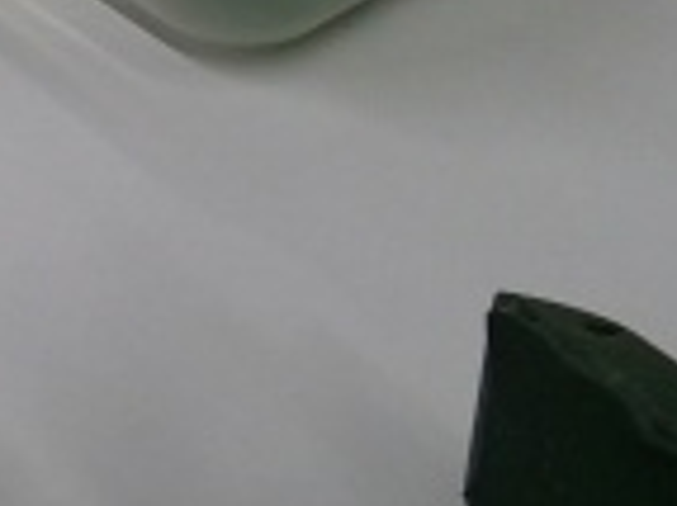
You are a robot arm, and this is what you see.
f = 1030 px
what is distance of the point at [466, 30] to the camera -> 9.0 in.
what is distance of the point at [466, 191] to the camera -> 7.6 in.
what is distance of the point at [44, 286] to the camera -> 6.2 in.
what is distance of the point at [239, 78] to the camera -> 8.0 in.
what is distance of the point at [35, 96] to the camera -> 7.4 in.
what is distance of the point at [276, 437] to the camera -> 5.9 in.
